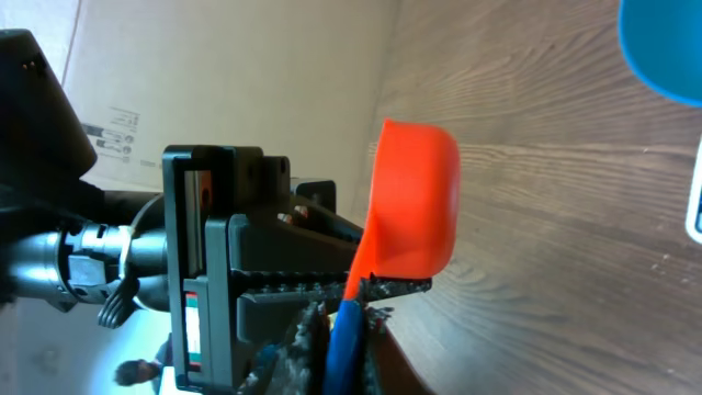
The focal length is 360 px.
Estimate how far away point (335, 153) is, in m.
0.90
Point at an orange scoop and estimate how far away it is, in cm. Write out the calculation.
Pixel: (406, 248)
Edge pixels: (397, 278), (432, 126)
Apparent span = sqrt((432 - 397)**2 + (278 - 126)**2) = 156 px
Real span ~ 5.5 cm
Distance from the camera = focal length * real span / apparent span = 360 * 5.5 / 156 = 12.7 cm
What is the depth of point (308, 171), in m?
0.88
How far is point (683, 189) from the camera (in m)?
0.26
